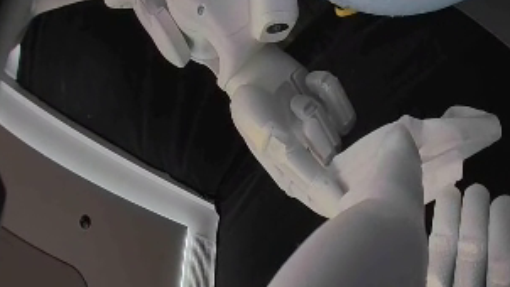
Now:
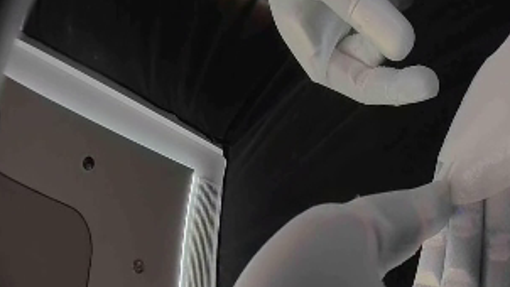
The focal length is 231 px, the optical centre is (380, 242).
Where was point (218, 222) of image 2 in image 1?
[213, 276]
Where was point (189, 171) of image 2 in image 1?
[183, 228]
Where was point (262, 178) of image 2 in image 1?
[254, 233]
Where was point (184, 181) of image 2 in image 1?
[179, 238]
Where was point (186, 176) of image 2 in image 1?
[180, 233]
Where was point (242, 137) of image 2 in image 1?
[232, 193]
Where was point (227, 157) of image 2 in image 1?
[219, 213]
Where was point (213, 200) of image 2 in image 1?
[208, 254]
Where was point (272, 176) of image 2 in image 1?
[263, 231]
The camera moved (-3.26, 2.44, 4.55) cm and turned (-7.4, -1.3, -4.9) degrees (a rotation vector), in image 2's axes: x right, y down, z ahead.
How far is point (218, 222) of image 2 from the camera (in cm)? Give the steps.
Same point in image 1: (213, 276)
Lens distortion: too large to triangulate
Estimated depth ≈ 125.7 cm
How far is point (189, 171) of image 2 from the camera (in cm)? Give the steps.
Same point in image 1: (183, 228)
Lens distortion: too large to triangulate
Estimated depth ≈ 113.1 cm
